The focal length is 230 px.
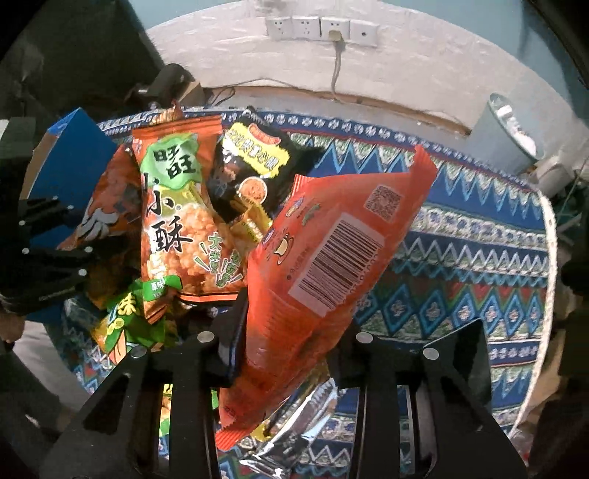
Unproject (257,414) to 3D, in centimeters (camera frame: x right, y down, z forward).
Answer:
(-1.2, 8.0, 8.0)

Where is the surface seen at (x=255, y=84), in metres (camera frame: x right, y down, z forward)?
(-0.116, -0.606, 0.744)

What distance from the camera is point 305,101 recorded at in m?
0.73

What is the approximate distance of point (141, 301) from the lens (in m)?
0.13

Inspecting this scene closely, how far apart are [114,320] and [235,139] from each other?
0.18m

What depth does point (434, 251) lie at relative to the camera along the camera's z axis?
18.1 centimetres

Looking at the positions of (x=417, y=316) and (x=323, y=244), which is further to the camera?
(x=417, y=316)

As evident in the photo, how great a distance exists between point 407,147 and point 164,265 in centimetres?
23.4

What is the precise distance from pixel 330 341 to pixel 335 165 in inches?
6.95

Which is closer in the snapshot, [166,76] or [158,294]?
[158,294]

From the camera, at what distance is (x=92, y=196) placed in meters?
0.15

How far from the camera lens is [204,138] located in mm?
177

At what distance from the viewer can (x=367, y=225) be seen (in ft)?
0.20

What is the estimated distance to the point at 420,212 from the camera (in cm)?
19.0

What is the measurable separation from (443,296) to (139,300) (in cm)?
25.1

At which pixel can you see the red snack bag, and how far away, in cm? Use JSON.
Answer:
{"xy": [331, 265], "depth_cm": 6.5}

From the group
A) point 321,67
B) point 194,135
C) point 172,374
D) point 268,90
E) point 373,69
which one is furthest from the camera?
point 268,90

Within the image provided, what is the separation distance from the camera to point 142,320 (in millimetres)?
123
